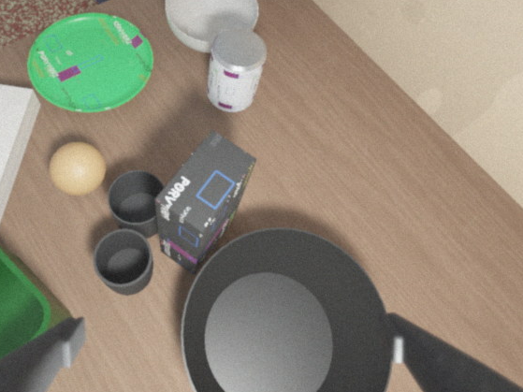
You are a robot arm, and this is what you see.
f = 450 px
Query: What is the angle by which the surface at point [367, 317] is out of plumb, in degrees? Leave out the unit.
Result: 12
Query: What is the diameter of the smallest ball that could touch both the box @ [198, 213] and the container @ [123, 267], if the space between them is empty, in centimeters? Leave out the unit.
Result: 1.4
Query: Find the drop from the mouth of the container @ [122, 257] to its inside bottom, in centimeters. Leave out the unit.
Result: 7.1
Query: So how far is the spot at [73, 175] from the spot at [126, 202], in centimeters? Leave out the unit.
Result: 8.2
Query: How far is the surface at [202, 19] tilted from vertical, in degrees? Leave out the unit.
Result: 88
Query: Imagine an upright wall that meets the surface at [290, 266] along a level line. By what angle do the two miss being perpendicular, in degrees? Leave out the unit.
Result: 68
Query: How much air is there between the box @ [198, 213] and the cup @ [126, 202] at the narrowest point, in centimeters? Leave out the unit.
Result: 1.6
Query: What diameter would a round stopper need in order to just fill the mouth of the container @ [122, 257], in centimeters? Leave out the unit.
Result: 5.8
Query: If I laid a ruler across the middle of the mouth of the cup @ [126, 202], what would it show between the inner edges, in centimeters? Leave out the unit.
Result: 6.5
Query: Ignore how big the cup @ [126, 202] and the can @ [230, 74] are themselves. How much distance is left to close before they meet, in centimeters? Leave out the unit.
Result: 16.6
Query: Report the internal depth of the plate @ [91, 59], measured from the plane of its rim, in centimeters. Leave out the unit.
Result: 1.2
